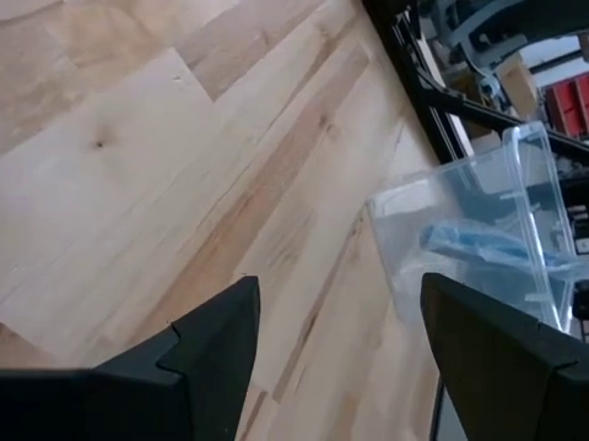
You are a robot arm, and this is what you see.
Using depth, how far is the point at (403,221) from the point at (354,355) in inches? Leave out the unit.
5.6

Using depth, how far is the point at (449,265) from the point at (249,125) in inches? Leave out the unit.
8.9

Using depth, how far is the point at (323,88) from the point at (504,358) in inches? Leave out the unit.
14.1

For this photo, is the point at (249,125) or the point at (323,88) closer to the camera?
point at (249,125)

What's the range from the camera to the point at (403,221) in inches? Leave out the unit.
15.8

